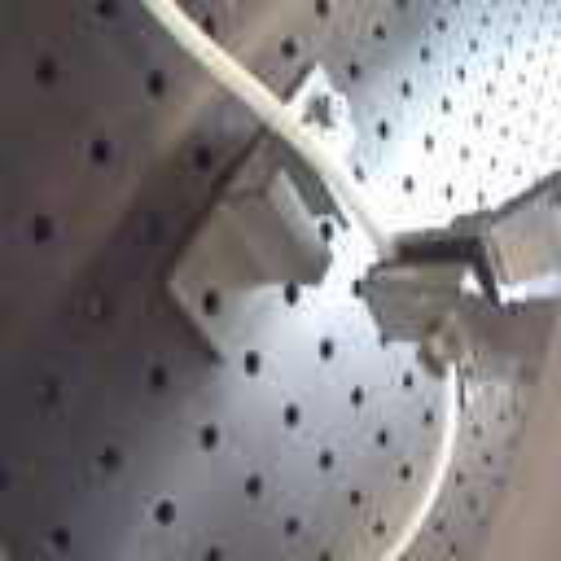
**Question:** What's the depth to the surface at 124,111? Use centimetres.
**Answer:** 13.0 centimetres

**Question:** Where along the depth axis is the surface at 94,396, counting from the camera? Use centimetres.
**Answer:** 12.8 centimetres

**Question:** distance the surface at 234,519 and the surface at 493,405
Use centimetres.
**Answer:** 19.1 centimetres

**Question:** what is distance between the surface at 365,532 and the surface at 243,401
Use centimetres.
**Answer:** 8.8 centimetres

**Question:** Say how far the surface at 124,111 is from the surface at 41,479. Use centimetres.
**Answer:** 8.6 centimetres

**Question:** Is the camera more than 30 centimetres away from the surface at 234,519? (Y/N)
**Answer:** N

